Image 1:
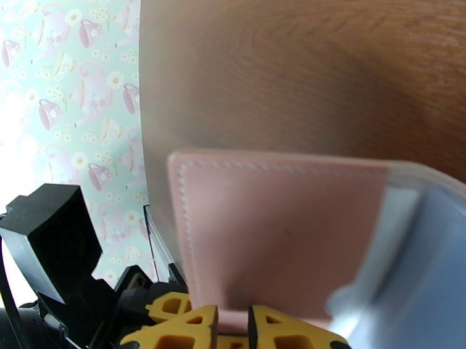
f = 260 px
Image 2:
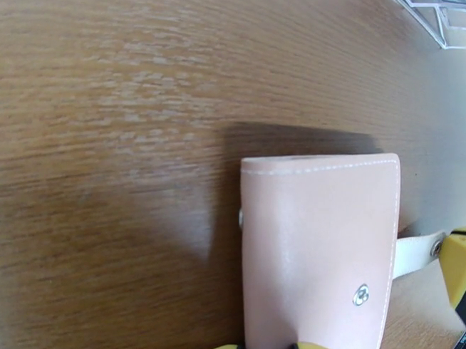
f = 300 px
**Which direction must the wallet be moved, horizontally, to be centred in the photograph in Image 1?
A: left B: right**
A: left

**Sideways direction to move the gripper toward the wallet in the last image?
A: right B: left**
A: right

